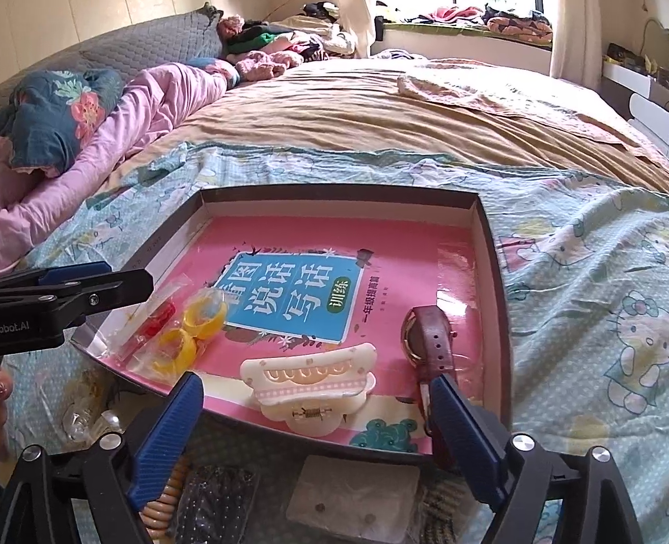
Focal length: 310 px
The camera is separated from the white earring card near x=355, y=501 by 11.8cm.
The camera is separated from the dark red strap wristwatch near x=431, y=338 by 15.3cm.
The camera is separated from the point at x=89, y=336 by 19.9cm.
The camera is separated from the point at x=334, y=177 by 39.1cm.
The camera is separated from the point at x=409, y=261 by 25.6cm.
